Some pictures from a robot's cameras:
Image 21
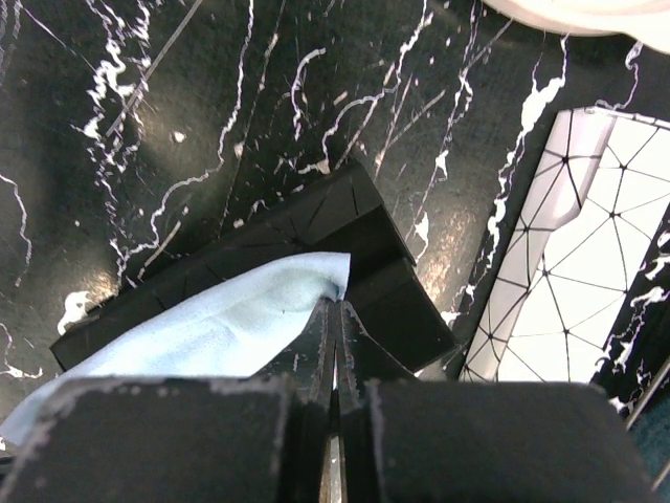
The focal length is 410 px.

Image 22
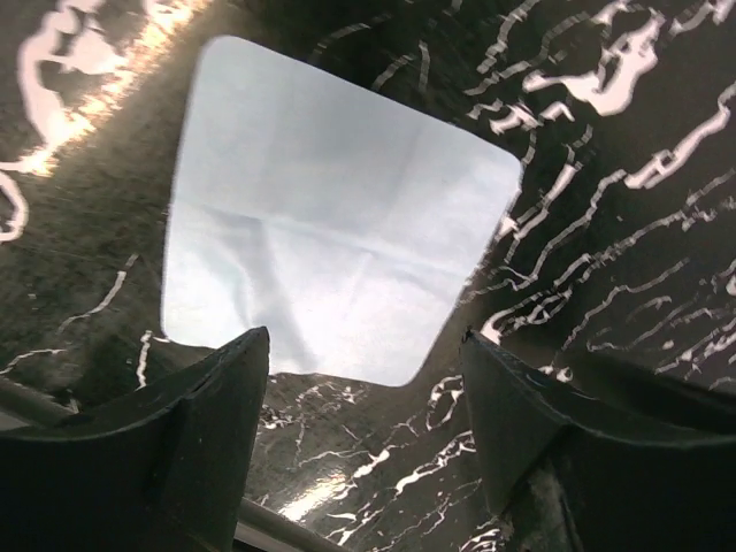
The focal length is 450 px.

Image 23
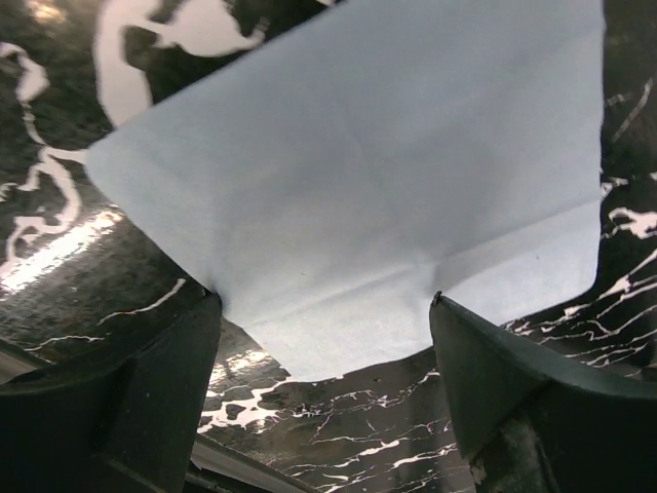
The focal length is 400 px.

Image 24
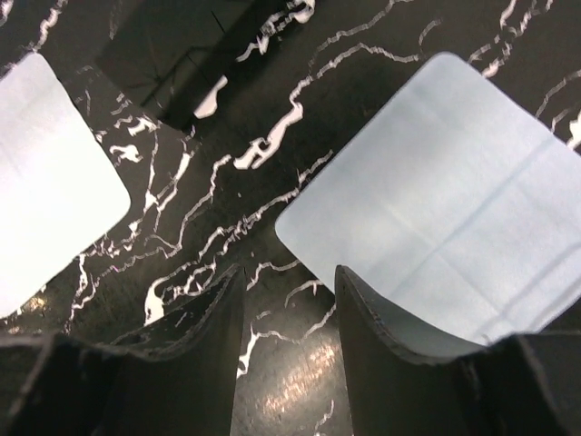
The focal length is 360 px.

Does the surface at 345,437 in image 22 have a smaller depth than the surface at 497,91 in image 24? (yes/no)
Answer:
No.
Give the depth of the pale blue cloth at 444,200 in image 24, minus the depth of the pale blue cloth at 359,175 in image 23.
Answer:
0.070 m.
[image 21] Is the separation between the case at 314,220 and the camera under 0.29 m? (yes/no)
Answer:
Yes.
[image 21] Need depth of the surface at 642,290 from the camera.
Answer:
0.235 m.
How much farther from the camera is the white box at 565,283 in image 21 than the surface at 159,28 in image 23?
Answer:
0.100 m.
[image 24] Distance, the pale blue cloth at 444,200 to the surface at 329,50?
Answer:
0.106 m.
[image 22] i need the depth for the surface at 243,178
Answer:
0.177 m.
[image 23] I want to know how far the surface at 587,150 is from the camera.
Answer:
0.117 m.
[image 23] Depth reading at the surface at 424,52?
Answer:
0.096 m.
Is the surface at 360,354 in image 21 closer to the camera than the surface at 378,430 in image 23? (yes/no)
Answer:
Yes.
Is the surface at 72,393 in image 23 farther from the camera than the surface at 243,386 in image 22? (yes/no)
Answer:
No.
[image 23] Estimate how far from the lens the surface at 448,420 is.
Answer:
0.234 m.
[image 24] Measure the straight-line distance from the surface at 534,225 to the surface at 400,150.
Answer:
0.077 m.
